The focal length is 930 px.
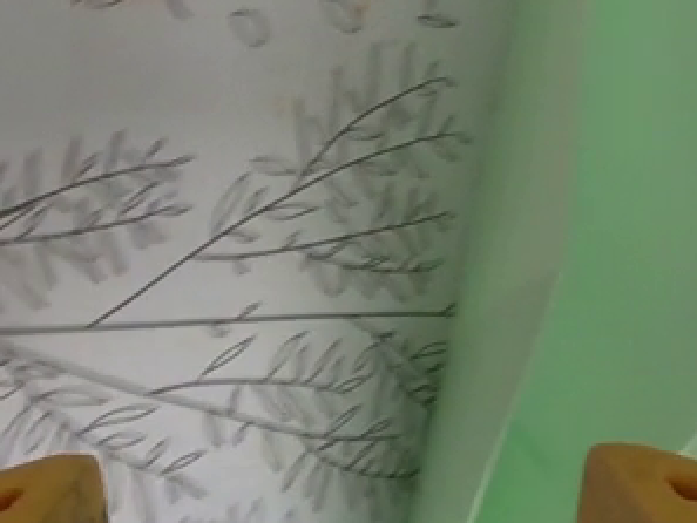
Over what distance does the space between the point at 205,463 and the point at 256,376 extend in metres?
0.01

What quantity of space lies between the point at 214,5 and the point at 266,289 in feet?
0.14

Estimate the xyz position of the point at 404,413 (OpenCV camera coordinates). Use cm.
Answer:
(0.9, 2.5, 15.9)

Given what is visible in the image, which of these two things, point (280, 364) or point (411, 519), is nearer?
point (280, 364)

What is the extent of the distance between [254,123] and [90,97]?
2.4 centimetres

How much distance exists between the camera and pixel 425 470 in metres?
0.16

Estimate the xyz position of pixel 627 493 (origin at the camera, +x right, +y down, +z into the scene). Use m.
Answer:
(0.024, 0.020, 0.083)

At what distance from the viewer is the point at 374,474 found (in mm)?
158

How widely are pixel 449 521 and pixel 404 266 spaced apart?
0.04 m

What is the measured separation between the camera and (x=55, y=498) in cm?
8.2

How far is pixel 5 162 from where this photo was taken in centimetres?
10.8

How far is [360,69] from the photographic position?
136mm

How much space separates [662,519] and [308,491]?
0.08 m

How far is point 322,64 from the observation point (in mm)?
132

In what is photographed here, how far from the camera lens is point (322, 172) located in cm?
13.7

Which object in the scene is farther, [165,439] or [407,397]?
[407,397]

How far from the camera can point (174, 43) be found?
117 mm

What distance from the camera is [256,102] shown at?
0.13 meters

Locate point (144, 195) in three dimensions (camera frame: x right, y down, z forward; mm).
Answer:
(-27, -9, 120)

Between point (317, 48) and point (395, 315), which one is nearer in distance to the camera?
point (317, 48)

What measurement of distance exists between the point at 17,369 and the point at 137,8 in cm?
4.7
